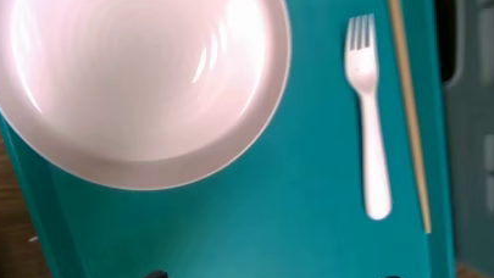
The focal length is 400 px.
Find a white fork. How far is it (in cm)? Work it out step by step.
Position in the image: (361, 60)
Opposite edges: (357, 17), (376, 218)
Apparent size = √((376 - 357)² + (218 - 17)²) = 202 px
Physical size ≈ 15.7 cm
Distance = focal length × physical size / apparent size = 400 × 15.7 / 202 = 31.1 cm
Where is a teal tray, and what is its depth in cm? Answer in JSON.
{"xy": [268, 246], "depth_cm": 31.3}
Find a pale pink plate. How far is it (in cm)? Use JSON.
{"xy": [133, 42], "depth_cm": 25.8}
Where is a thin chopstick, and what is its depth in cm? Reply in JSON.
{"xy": [406, 81], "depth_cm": 30.7}
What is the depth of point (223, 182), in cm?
29.4
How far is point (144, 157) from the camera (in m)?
0.27
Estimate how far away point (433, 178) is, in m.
0.33
